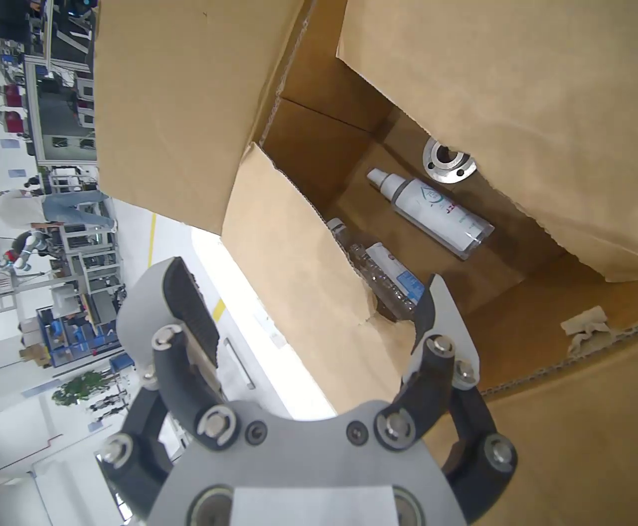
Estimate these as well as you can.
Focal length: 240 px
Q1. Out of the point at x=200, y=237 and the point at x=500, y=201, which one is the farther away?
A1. The point at x=200, y=237

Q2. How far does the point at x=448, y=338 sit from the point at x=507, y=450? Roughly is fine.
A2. Roughly 0.03 m

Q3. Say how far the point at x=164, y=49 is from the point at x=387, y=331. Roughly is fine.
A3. Roughly 0.25 m

